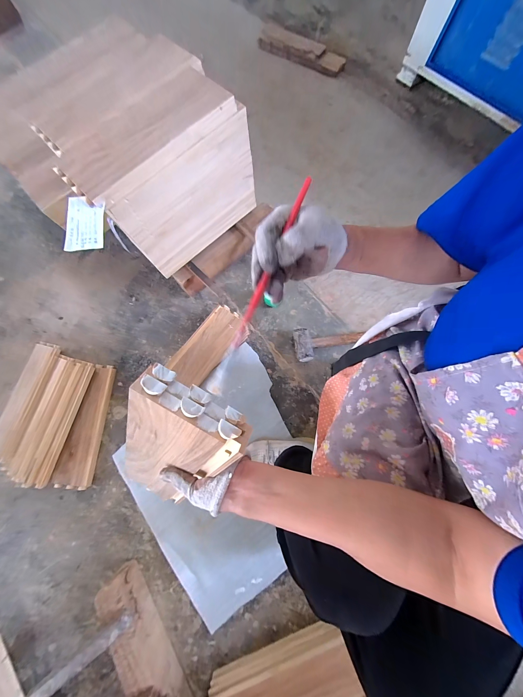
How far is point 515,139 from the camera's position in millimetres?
202

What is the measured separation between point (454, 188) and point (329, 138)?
1075mm

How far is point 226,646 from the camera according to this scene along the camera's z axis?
2.041 feet

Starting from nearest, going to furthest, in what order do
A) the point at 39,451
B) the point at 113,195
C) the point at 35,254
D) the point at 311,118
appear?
the point at 113,195 < the point at 39,451 < the point at 35,254 < the point at 311,118

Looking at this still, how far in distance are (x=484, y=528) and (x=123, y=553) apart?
885mm

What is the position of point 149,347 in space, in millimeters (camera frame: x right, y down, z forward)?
(-398, -2, 834)

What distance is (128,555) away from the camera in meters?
0.682

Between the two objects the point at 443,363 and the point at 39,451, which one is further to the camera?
the point at 39,451

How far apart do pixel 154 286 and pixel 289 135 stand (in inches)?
34.64

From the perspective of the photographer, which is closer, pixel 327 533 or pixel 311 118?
pixel 327 533

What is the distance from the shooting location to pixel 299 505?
258mm

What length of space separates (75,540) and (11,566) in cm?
19.2

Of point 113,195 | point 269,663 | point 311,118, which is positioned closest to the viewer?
point 113,195

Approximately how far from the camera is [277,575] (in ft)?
2.139

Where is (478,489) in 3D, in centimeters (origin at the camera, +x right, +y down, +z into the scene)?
(21.2, 13.8, 22.8)

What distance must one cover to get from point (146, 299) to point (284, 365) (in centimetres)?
57.0

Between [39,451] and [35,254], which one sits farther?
[35,254]

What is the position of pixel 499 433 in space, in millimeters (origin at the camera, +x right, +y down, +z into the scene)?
(206, 74, 202)

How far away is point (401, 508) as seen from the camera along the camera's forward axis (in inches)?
9.41

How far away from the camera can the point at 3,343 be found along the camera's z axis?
0.844 metres

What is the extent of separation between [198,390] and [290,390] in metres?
0.586

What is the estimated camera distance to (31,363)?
81.8 cm

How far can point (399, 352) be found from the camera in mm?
375
